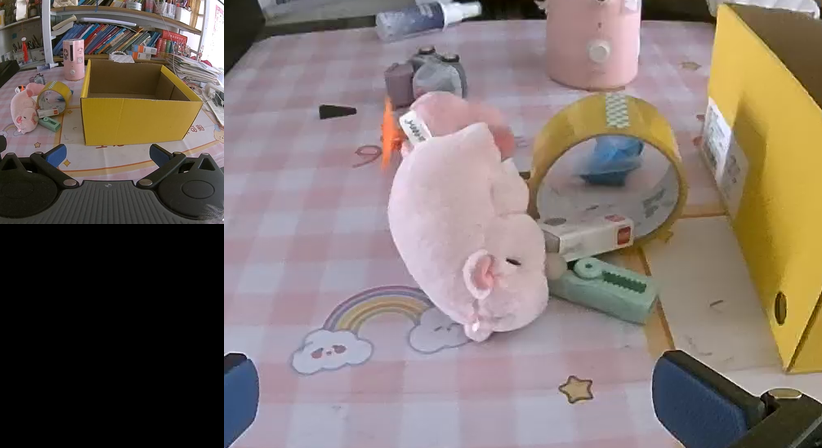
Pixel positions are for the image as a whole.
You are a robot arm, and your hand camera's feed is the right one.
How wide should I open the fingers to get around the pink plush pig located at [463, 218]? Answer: about 7.3 cm
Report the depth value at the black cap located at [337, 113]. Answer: about 51.3 cm
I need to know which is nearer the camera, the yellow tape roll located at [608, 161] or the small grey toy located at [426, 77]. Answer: the yellow tape roll
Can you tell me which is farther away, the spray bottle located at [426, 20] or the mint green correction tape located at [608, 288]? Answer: the spray bottle
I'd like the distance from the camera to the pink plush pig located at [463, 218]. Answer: about 29.3 cm
